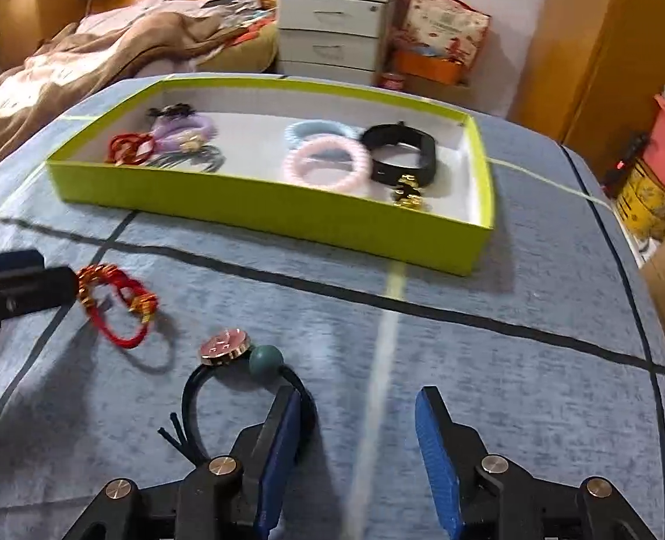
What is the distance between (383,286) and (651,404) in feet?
0.516

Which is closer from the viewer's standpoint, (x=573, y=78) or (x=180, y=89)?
(x=180, y=89)

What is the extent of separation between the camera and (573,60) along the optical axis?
0.727 m

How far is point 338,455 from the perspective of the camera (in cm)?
10.9

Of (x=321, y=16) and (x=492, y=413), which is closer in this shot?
(x=492, y=413)

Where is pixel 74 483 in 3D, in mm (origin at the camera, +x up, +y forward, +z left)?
(-73, 87, 97)

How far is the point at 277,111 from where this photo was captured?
27.6 centimetres

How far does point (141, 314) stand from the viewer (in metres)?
0.138

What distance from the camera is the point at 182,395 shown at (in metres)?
0.119

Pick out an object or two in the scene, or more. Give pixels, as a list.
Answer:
- dark hair tie [244, 382]

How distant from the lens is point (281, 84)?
0.264 meters

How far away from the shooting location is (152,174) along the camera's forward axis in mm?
165

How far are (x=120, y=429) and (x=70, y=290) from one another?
66 millimetres

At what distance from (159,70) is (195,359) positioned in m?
0.836

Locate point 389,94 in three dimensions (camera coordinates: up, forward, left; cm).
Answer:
(13.7, 25.2, -4.1)

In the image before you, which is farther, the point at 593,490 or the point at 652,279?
the point at 652,279

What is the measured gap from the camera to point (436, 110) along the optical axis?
0.249 metres

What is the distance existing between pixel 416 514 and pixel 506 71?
179.9cm
